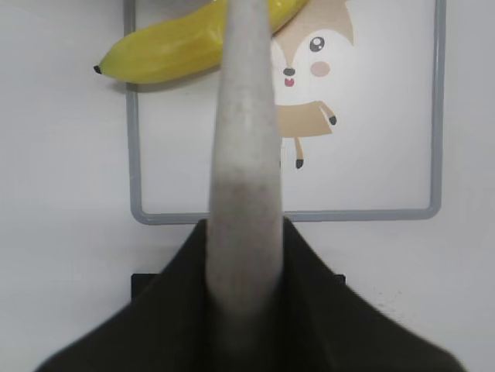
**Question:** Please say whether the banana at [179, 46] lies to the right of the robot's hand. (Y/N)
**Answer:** N

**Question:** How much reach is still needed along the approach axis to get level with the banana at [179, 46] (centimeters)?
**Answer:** around 14.5 cm

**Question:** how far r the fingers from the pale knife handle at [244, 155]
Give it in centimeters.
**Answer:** around 4.1 cm

